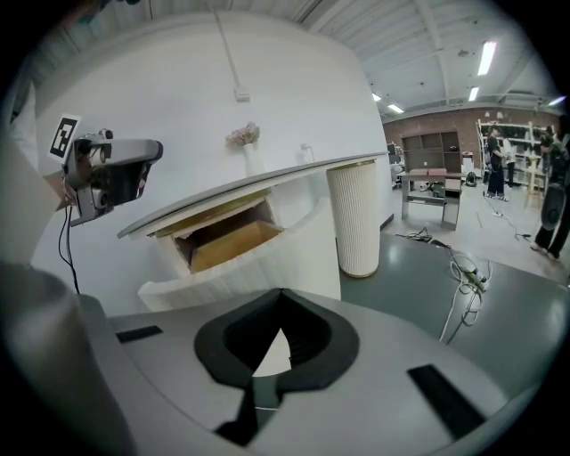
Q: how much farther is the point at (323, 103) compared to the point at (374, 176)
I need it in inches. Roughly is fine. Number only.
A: 13
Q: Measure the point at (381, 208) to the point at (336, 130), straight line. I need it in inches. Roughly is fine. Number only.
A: 49
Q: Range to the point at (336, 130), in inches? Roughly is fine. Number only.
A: 41
